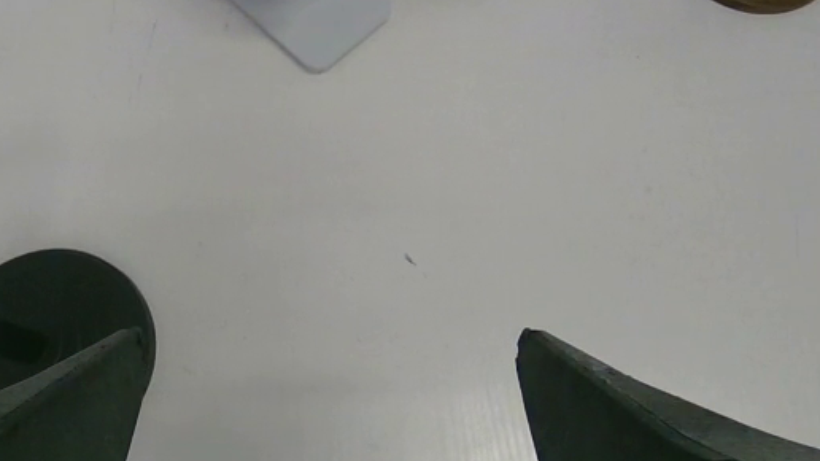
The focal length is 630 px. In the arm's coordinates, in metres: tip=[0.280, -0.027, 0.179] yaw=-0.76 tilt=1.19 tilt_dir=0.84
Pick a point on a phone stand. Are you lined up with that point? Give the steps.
Phone stand: pixel (313, 3)
Where the gripper would land if it went straight down: (356, 409)
Gap right in the picture ≈ -0.023 m
Gap up in the picture ≈ 0.239 m
Picture right, in the arm's axes = (cos(yaw), sin(yaw)) = (cos(-0.76), sin(-0.76)) = (0.725, -0.689)
Picture up, in the arm's axes = (-sin(yaw), cos(yaw)) = (0.689, 0.725)
Move = gap right * picture right + gap up * picture up = -0.023 * (0.725, -0.689) + 0.239 * (0.689, 0.725) = (0.148, 0.189) m
New position = tip + move = (0.280, -0.027) + (0.148, 0.189) = (0.428, 0.162) m
Distance to move = sqrt(0.148^2 + 0.189^2) = 0.240 m
Lined up (within 0.02 m)? 0.240 >= 0.02, so no
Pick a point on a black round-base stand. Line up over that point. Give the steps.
Black round-base stand: pixel (67, 294)
Where the gripper would land if it went straight down: (356, 409)
Gap right in the picture ≈ -0.149 m
Gap up in the picture ≈ 0.058 m
Picture right, in the arm's axes = (cos(yaw), sin(yaw)) = (cos(-0.76), sin(-0.76)) = (0.725, -0.689)
Picture up, in the arm's axes = (-sin(yaw), cos(yaw)) = (0.689, 0.725)
Move = gap right * picture right + gap up * picture up = -0.149 * (0.725, -0.689) + 0.058 * (0.689, 0.725) = (-0.068, 0.145) m
New position = tip + move = (0.280, -0.027) + (-0.068, 0.145) = (0.212, 0.118) m
Distance to move = sqrt((-0.068)^2 + 0.145^2) = 0.160 m
Lined up already (within 0.02 m)? 0.160 >= 0.02, so no
